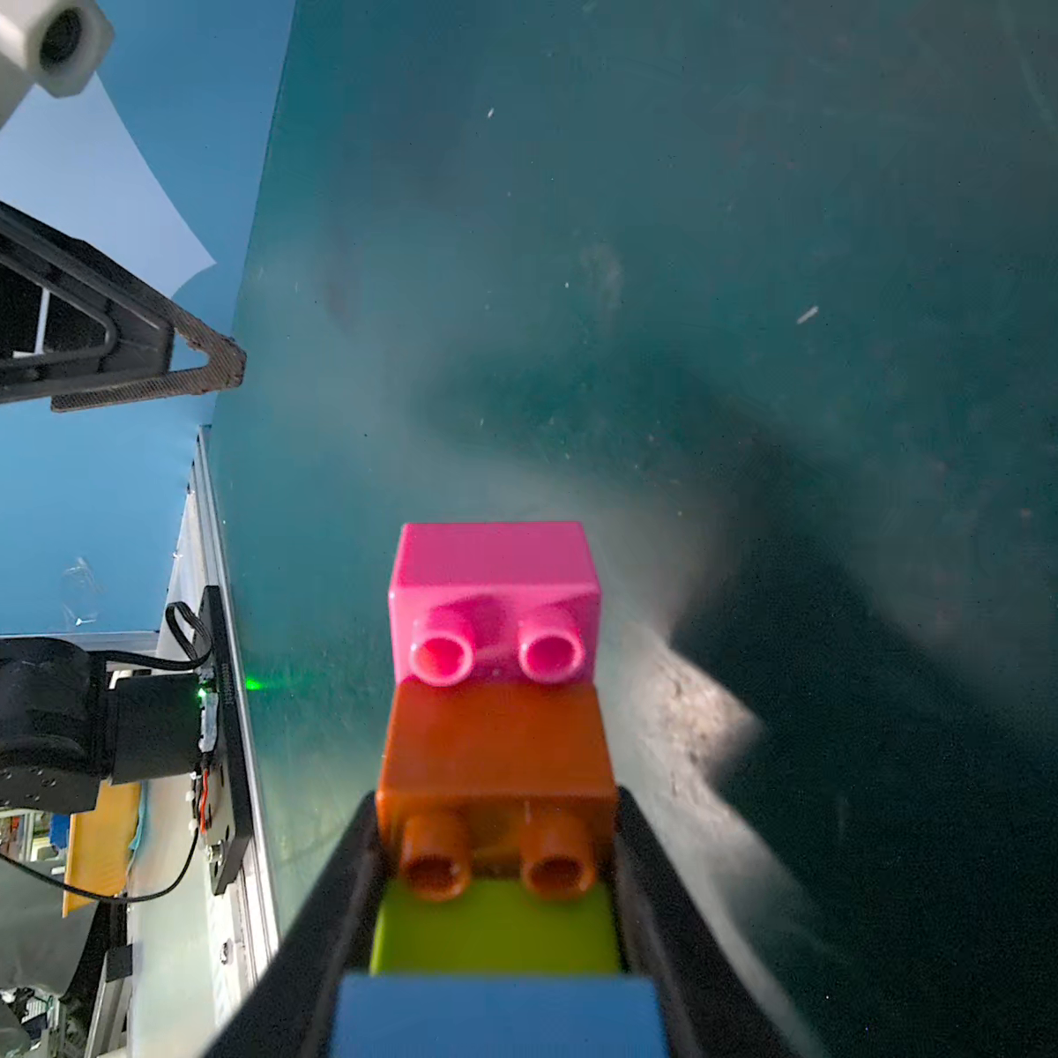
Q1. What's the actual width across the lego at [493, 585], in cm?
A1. 3.2 cm

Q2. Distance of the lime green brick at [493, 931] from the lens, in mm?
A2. 72 mm

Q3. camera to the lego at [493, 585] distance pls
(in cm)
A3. 8.8 cm

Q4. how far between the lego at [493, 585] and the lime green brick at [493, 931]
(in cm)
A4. 4.1 cm

